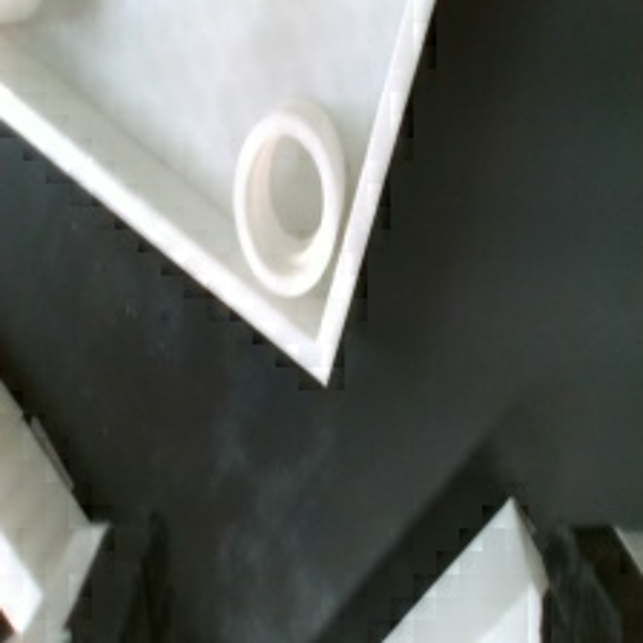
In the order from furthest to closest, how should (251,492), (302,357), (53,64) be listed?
(251,492) → (53,64) → (302,357)

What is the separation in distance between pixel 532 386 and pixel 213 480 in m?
0.132

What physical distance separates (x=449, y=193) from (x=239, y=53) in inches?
3.11

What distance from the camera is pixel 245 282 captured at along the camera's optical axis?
0.147 meters

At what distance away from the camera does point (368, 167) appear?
13.3cm

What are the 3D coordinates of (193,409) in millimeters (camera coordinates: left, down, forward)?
(56, 22, 192)

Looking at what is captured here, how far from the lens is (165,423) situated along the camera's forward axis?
0.194 m

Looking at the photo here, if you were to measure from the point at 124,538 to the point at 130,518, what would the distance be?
0.146 metres

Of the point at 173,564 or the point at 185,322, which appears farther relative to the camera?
the point at 173,564

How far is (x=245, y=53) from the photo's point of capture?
0.522ft

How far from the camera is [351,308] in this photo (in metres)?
0.174

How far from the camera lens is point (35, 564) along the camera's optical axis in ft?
0.589

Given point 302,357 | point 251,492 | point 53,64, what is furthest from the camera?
point 251,492

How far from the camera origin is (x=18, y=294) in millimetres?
190

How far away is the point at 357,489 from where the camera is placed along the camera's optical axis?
0.624 feet

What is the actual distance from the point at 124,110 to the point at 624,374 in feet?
0.629

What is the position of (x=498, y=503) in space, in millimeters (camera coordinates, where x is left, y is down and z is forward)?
(-69, 43, 184)

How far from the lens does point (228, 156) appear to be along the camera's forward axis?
0.549 feet

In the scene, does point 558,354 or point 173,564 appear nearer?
point 558,354

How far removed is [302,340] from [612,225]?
10.9cm

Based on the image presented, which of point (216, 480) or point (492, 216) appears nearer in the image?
point (492, 216)

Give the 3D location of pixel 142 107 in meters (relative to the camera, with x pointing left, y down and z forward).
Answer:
(0.068, -0.043, 0.167)

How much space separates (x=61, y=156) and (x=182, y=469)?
8.7 cm
